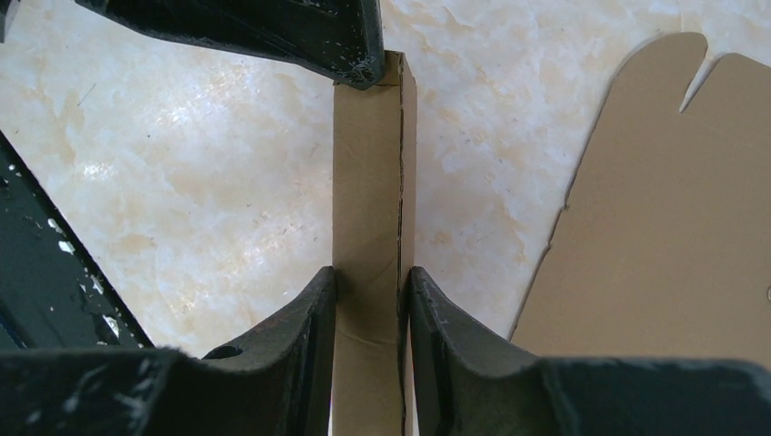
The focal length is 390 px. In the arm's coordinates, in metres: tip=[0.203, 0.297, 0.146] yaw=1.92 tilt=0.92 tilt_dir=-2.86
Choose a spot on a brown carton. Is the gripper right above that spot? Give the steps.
Brown carton: at (375, 133)
Where the gripper would land: (375, 274)
Offset right in the image: about 0.000 m
Offset up in the image: about 0.051 m
Image right, in the arm's axes = (cos(yaw), sin(yaw)) = (cos(1.92), sin(1.92)) = (-0.342, 0.940)
Image up, in the arm's axes = (-sin(yaw), cos(yaw)) = (-0.940, -0.342)
Move = offset right * image right + offset up * image up = 0.000 * (-0.342, 0.940) + 0.051 * (-0.940, -0.342) = (-0.048, -0.017) m
New position = tip + move = (0.203, 0.297) + (-0.048, -0.017) = (0.155, 0.280) m
Distance to move = sqrt((-0.048)^2 + (-0.017)^2) = 0.051 m
Lined up (within 0.02 m)? 0.051 >= 0.02, so no
